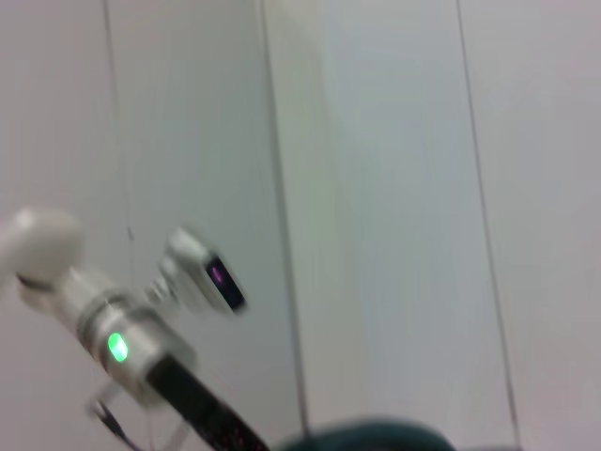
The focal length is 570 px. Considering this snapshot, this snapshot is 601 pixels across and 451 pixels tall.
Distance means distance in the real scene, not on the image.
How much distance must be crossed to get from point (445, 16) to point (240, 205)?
82.3 cm

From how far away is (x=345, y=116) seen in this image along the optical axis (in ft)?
2.900

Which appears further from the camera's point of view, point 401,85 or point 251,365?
point 251,365

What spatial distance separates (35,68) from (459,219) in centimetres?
106.5

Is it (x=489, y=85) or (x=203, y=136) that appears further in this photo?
(x=203, y=136)

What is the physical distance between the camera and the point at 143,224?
1315mm

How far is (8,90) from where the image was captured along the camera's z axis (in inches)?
49.83

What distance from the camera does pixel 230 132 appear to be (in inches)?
52.73

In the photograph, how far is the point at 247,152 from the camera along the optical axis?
1345 millimetres

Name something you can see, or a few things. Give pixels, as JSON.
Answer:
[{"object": "green light", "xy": [117, 347]}]

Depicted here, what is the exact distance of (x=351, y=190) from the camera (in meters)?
0.895

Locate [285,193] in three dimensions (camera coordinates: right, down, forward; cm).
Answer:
(-4.9, -7.6, 126.3)

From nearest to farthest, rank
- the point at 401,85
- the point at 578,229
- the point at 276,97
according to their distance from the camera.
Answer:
the point at 578,229
the point at 401,85
the point at 276,97

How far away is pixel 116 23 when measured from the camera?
1.295 m

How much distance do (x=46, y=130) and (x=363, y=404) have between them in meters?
0.909

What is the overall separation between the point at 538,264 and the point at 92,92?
43.16 inches

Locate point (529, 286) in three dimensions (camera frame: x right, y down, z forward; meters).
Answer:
(0.205, 0.054, 0.528)

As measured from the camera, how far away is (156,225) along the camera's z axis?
4.331 feet
